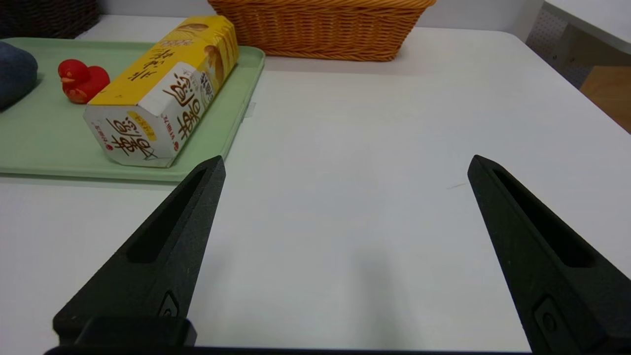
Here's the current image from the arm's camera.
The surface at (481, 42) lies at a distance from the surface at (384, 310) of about 50.7cm.
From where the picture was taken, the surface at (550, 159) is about 29.9cm away.
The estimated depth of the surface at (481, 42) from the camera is 52.3cm.
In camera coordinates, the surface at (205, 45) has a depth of 32.2cm.
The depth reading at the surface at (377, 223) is 23.7cm.
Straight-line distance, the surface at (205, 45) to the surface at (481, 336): 33.7cm.
